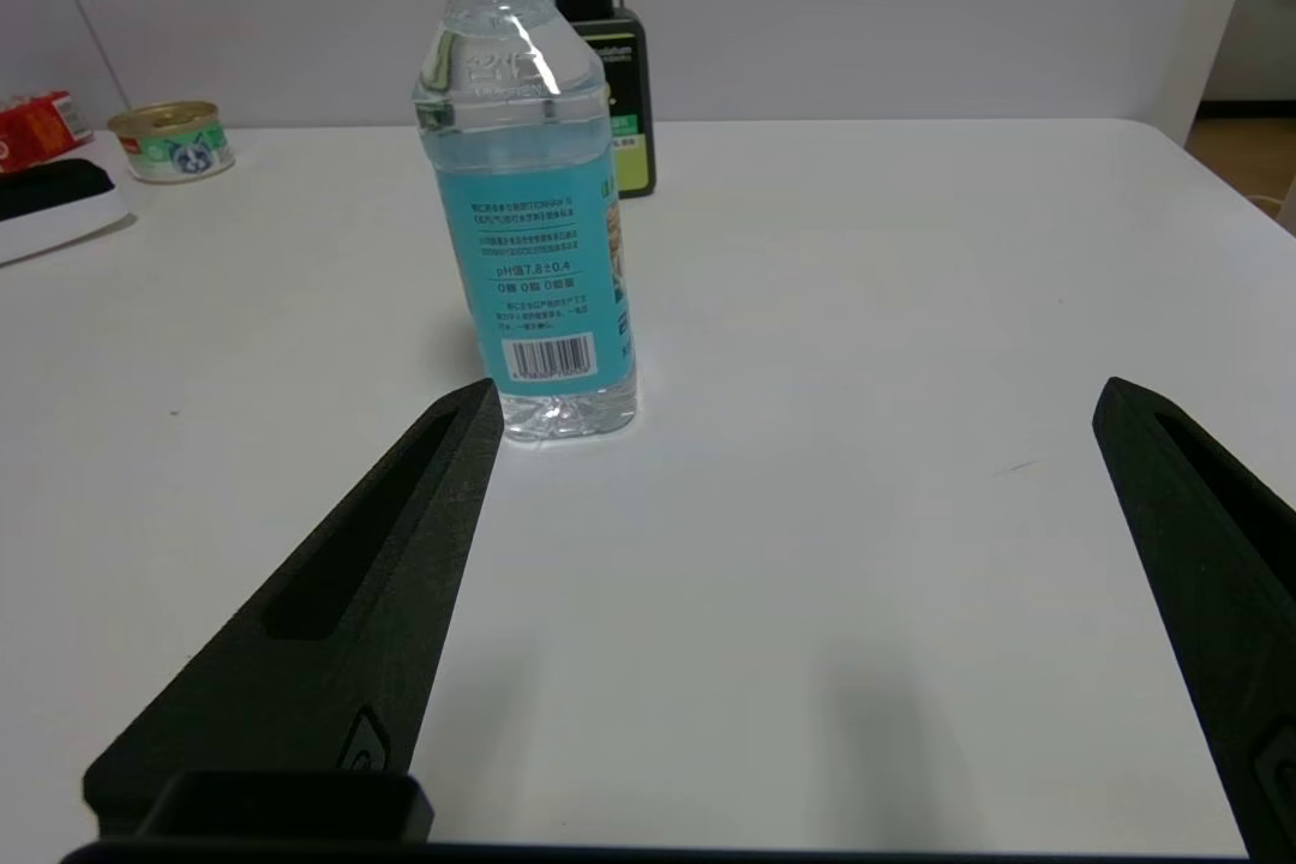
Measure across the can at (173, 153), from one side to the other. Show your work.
Real span: about 5.5 cm
Opposite edges: (160, 103), (181, 182)
Apparent span = sqrt((181 - 160)^2 + (182 - 103)^2) = 82 px
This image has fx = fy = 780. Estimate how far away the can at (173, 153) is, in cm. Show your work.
Depth = focal length * real span / apparent span = 780 * 5.5 / 82 = 52.3 cm
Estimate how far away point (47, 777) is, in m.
0.216
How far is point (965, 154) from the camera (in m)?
0.552
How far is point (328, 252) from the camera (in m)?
0.455
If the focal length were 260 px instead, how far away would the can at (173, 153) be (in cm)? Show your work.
Depth = focal length * real span / apparent span = 260 * 5.5 / 82 = 17.4 cm
